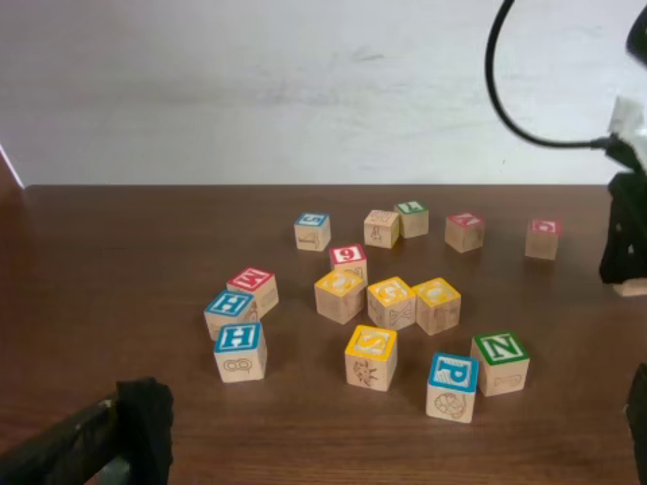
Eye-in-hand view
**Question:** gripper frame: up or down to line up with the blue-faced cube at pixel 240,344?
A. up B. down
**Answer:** B

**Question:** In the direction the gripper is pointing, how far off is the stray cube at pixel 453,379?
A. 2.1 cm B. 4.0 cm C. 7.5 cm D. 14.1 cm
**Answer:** D

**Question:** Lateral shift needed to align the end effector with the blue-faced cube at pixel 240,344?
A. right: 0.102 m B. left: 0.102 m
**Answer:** B

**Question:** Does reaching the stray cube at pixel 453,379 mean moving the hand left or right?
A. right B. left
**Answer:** A

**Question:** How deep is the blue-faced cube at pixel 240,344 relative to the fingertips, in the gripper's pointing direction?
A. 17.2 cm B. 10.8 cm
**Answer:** A

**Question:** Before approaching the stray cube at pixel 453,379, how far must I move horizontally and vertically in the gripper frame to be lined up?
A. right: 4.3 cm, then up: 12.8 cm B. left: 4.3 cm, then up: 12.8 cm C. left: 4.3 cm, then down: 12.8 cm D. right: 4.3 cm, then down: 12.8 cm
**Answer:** D

